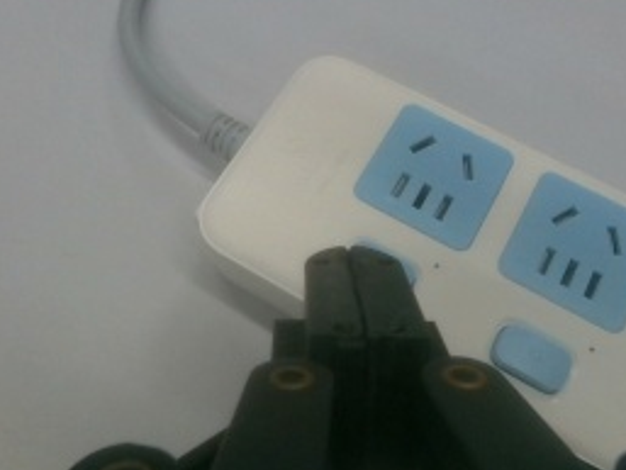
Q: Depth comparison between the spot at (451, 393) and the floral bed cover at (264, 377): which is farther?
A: not found
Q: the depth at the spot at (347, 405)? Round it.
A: 3in
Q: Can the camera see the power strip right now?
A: yep
